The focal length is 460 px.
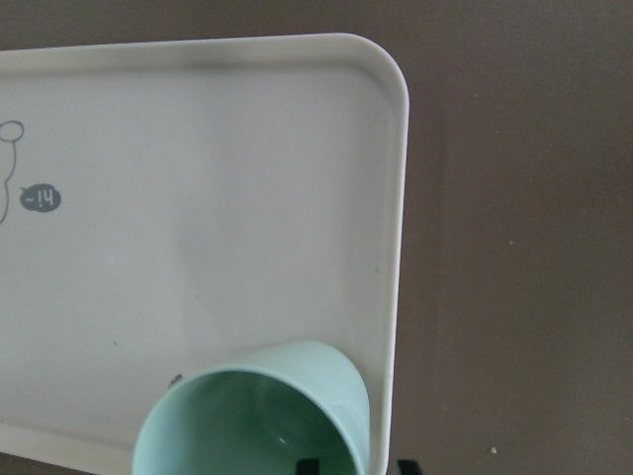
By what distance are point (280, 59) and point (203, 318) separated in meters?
0.134

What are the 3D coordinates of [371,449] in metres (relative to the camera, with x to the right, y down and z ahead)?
(0.024, 0.097, 0.208)

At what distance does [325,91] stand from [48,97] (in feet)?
0.524

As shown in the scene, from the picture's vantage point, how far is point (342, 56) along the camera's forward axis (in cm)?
21.2

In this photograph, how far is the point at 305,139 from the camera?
220mm

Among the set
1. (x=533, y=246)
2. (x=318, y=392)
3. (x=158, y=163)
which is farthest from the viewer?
(x=158, y=163)

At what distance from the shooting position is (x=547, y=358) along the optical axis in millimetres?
196

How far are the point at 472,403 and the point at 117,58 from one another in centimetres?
24.6

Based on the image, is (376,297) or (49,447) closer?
(376,297)

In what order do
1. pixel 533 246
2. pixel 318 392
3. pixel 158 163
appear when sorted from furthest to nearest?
pixel 158 163 → pixel 533 246 → pixel 318 392

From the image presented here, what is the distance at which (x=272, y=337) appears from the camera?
0.734ft

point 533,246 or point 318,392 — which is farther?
point 533,246

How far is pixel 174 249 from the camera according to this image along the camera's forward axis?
237 millimetres

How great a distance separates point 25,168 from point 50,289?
0.231 feet

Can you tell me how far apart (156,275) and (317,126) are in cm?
11.4

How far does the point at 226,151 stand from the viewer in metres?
0.230

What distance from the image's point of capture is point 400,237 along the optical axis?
208 mm

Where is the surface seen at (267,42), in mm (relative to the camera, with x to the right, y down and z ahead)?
(-24, -94, 222)

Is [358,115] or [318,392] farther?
[358,115]

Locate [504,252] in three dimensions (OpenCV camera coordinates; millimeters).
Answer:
(82, 7, 200)

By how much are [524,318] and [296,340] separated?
10.3cm

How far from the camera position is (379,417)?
0.681ft

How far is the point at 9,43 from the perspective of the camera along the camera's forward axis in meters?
0.263
